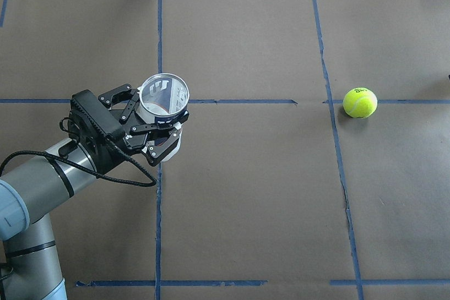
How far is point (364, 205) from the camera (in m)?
0.817
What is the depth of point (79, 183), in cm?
52.9
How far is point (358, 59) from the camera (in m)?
0.942
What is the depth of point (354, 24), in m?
0.981
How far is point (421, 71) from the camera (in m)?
0.933
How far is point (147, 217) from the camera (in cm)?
79.9
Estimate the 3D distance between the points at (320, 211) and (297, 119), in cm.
21.6
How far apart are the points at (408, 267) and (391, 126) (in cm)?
31.4
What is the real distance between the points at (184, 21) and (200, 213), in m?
0.491
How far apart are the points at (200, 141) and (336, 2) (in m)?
0.534
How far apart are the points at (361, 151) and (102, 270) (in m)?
0.614
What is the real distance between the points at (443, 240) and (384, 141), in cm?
23.2
